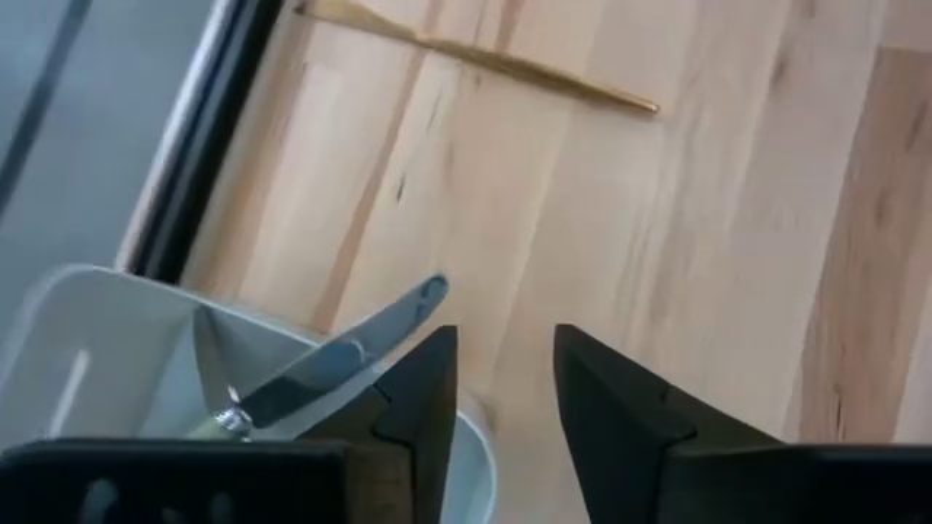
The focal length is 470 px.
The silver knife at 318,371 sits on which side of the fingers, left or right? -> Left, that's it.
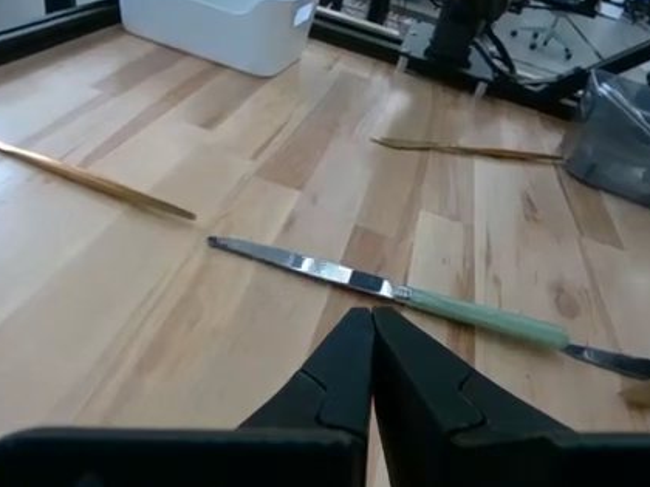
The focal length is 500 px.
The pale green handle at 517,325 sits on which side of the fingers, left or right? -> Right, that's it.
